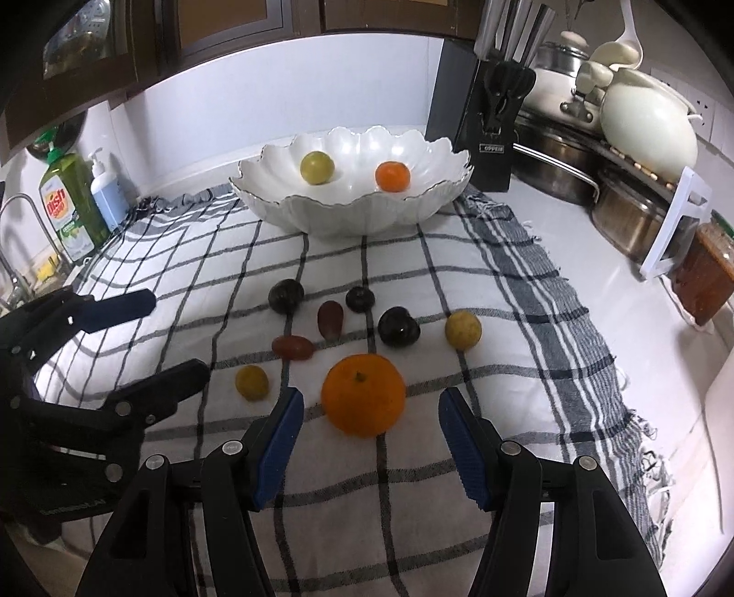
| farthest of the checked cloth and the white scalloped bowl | white scalloped bowl |
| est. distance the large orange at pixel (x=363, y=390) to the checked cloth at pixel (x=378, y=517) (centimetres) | 7.1 |
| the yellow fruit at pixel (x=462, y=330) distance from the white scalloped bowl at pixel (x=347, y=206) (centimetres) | 12.7 |
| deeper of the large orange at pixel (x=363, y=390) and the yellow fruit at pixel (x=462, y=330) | yellow fruit |
